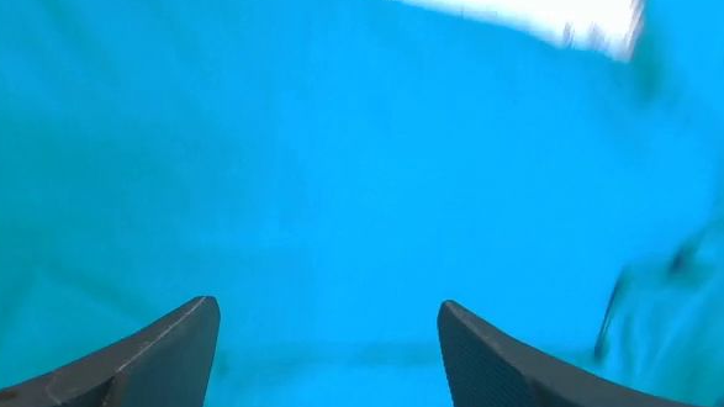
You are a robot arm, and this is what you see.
In this image, how far are the gripper's fingertips from the blue cloth @ x=331, y=160 in mm? Roughly is fine. Write numbers in words. one hundred twenty-nine millimetres
